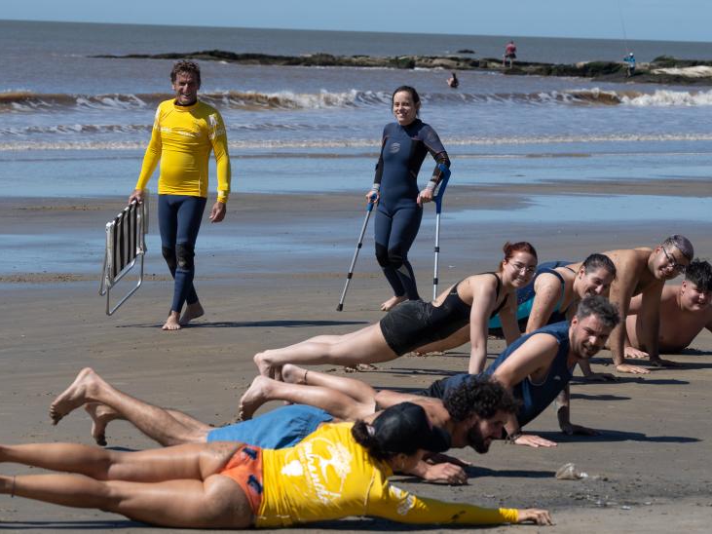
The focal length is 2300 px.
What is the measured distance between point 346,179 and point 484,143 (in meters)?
17.7

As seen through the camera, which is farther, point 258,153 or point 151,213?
point 258,153

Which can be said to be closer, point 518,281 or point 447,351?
point 518,281

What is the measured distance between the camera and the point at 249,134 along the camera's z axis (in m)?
56.5

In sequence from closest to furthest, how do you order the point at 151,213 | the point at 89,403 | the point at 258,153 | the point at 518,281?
the point at 89,403, the point at 518,281, the point at 151,213, the point at 258,153

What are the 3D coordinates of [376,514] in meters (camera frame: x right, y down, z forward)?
(0.08, 0.97, 9.01)

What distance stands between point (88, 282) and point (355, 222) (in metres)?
8.25

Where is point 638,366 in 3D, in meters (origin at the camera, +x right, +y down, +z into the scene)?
(1.89, 0.67, 15.42)

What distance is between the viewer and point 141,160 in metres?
43.4

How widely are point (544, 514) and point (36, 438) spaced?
3.24m

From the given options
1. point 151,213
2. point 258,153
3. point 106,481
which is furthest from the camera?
point 258,153

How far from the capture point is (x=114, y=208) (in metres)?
30.9

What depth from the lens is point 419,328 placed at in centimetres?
1299

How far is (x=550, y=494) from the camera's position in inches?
406

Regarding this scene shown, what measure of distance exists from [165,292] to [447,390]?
10841 mm

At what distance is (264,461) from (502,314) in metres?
4.29

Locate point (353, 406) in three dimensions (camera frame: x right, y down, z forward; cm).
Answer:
(-1, 66, 1084)

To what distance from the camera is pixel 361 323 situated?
18143mm

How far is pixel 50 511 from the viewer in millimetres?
9520

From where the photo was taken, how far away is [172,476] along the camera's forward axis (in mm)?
9125

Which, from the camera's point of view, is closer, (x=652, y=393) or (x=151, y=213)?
(x=652, y=393)

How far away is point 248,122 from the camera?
208ft

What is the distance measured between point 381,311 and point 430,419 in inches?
391
